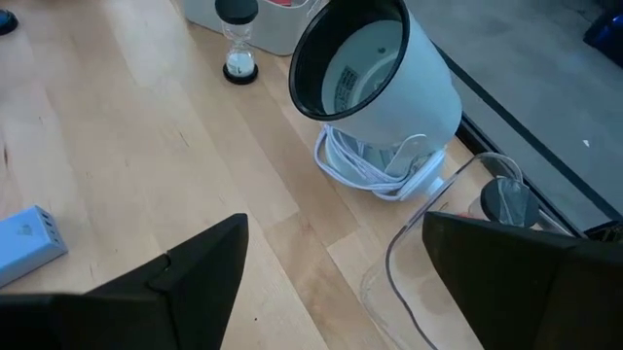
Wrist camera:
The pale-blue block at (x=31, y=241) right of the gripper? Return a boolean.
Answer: false
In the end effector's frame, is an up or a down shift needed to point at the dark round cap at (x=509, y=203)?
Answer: down
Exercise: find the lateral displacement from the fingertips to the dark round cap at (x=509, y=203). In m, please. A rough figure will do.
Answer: right by 0.15m
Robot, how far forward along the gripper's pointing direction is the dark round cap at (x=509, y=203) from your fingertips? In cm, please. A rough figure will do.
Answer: about 14cm
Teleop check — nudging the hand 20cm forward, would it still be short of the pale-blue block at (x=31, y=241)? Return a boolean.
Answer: false
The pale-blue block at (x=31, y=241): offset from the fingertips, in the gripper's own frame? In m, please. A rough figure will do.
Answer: left by 0.24m, then down by 0.09m, then forward by 0.13m
